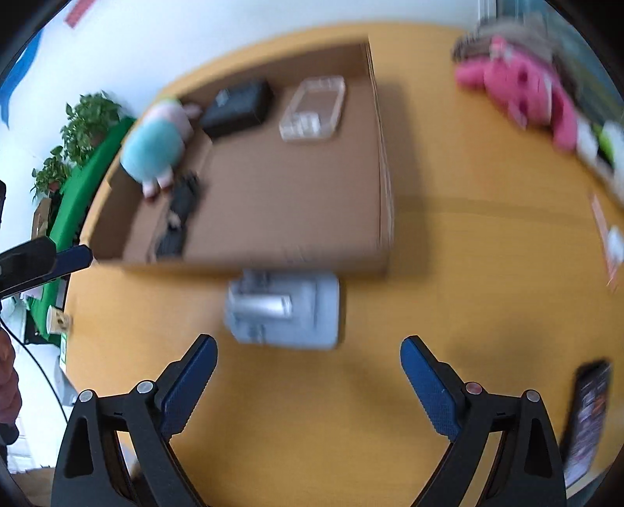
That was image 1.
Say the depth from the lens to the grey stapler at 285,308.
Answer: 8.1 inches
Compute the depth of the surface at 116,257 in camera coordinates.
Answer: 12.7 inches
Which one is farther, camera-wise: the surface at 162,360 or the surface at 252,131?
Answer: the surface at 252,131
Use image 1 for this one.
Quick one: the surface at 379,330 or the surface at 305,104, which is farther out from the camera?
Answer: the surface at 305,104
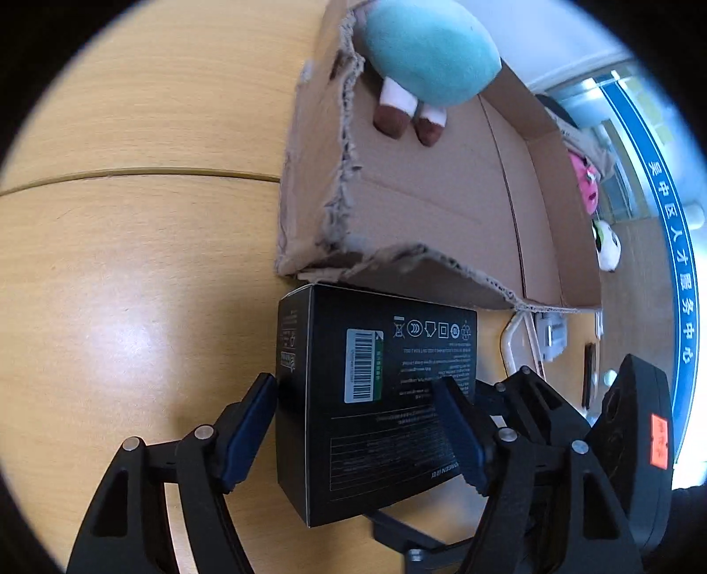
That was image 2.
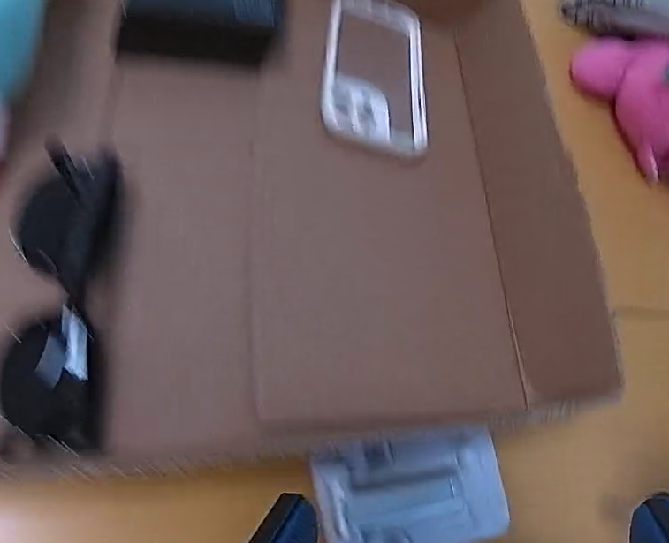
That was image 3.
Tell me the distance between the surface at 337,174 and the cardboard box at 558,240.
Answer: 5.4 inches
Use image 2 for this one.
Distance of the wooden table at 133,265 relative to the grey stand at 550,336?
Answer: 15.0 inches
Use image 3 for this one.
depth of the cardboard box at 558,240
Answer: 12.0 inches
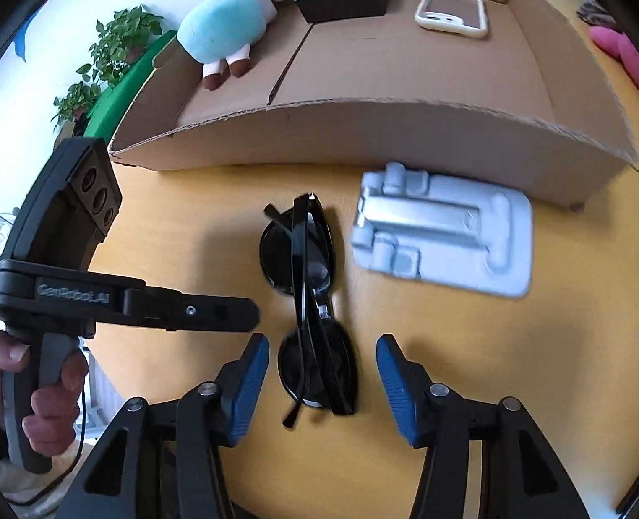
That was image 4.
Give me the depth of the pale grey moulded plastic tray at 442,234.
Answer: 4.6 inches
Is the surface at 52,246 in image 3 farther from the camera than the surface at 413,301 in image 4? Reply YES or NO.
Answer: YES
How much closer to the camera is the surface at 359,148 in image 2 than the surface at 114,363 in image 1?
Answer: 4.9 inches
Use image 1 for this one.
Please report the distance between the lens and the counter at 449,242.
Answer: 7.7 inches
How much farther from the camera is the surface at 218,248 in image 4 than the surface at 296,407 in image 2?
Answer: 3.8 inches
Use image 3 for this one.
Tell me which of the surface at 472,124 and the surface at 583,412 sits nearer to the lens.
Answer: the surface at 583,412
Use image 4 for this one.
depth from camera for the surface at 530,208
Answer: 4.0 inches
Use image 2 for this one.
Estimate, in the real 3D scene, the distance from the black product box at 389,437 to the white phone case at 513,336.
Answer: 7.9 inches
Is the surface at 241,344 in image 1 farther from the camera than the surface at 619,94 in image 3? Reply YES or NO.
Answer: NO
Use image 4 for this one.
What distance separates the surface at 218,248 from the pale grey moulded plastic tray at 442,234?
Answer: 6.3 inches
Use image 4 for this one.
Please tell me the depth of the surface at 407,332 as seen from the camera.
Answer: 4.9 inches
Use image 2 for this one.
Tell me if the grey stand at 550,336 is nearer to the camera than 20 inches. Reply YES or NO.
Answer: YES
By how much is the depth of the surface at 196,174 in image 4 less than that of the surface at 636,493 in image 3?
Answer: 3.7 inches
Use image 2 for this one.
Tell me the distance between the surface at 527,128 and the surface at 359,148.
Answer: 16.2 inches
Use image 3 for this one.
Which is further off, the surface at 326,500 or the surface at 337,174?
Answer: the surface at 337,174
